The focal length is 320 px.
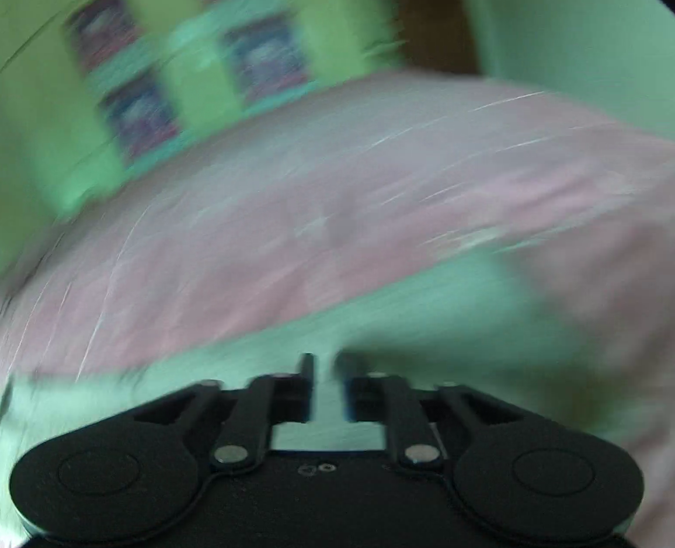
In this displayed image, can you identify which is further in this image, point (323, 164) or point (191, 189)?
point (191, 189)

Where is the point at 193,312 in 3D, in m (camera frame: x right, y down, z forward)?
(-0.131, 0.034, 0.274)

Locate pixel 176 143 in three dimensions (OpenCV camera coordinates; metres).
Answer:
(-0.873, -0.724, 1.518)

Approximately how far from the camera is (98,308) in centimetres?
35.2

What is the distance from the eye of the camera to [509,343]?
0.492 feet

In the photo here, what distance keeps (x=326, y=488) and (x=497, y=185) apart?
0.302 m

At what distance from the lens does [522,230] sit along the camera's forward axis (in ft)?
0.722

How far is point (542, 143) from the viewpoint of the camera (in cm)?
31.3

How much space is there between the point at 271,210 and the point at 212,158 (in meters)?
0.454

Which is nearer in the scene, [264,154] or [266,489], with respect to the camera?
[266,489]

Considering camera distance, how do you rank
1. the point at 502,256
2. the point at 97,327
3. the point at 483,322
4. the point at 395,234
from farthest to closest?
the point at 97,327, the point at 395,234, the point at 502,256, the point at 483,322

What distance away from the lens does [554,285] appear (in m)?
0.168

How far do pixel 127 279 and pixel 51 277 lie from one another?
1.444ft

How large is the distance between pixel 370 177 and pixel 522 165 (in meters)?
0.174

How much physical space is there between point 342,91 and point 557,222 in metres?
0.882

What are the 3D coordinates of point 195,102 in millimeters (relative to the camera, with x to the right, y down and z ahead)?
(-741, -921, 1432)

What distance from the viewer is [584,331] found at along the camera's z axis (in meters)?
0.137

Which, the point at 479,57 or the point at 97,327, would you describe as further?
the point at 479,57

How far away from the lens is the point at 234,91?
4.800ft

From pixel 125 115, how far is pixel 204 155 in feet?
3.524

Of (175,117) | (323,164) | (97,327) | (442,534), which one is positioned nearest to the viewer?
(442,534)

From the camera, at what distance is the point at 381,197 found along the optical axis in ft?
1.063

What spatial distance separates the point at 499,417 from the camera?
70mm
